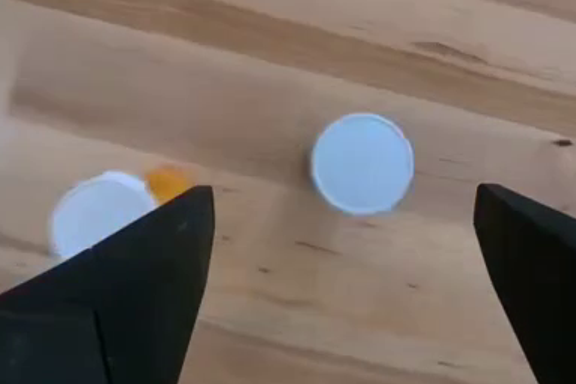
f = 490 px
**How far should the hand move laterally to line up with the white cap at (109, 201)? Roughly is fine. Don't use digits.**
six centimetres left

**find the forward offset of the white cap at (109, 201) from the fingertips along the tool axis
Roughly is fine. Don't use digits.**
one centimetre

